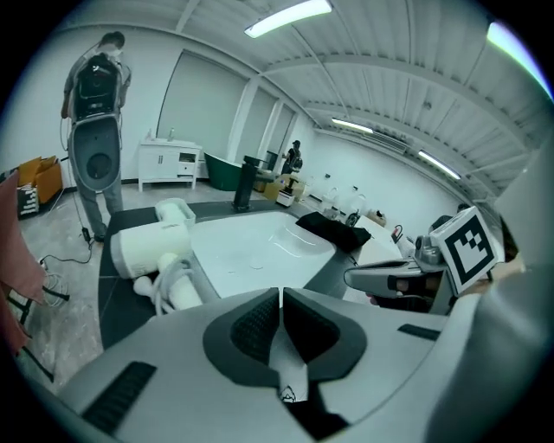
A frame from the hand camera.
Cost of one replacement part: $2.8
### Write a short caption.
A gripper faces a sink and a white hair dryer in a bright white room.

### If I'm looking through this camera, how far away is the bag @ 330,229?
0.52 m

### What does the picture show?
A fisheye view over a gripper shows a white hair dryer beside a white sink on a dark countertop, with a person wearing a backpack standing in the room behind.

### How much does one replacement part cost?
One replacement part costs $2.8.

